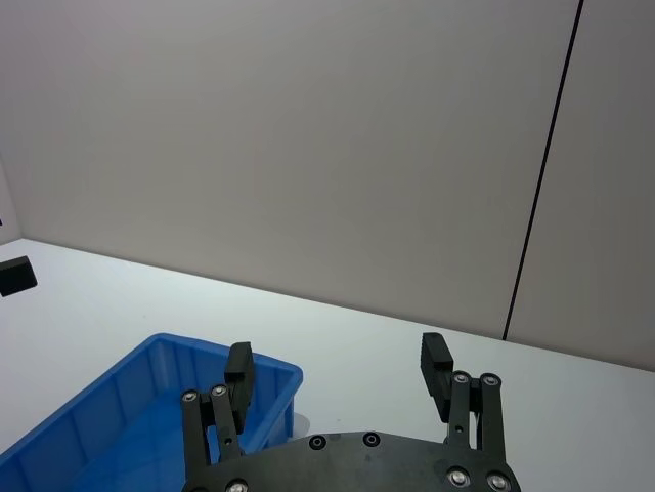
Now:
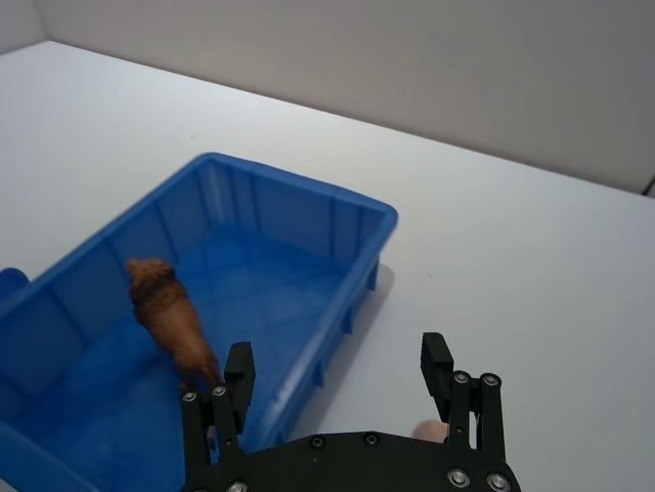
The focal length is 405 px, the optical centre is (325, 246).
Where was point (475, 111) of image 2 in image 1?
[370, 284]
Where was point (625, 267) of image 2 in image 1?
hidden
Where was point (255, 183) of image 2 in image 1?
[195, 357]
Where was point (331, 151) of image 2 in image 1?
[261, 322]
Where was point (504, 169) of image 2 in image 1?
[397, 327]
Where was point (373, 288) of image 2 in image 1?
[291, 436]
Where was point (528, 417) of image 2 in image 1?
out of view
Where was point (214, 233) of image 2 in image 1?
[160, 400]
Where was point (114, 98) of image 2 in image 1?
[77, 287]
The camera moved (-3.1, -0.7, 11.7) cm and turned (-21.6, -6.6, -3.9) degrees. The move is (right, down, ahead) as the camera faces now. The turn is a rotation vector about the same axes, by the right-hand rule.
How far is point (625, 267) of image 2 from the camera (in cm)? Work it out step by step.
Same point in image 1: hidden, so can't triangulate
Depth by eye ≈ 34.9 cm
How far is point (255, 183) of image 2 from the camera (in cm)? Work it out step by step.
Same point in image 1: (195, 357)
Lens distortion: small
Corrected for the turn = (195, 357) rotated by (21.6, 6.6, 3.9) degrees = (246, 193)
Shift in y = 193 − 183 = 10 px
Pixels from centre = 193 − 246 = -53 px
Depth = (focal length × move down − pixels from centre × move ahead) ÷ shift = (405 × (-0.7) − (-53) × 11.7) ÷ 10 = (-283.5 − (-620.1)) ÷ 10 = 336.6 ÷ 10 = 33.7 cm
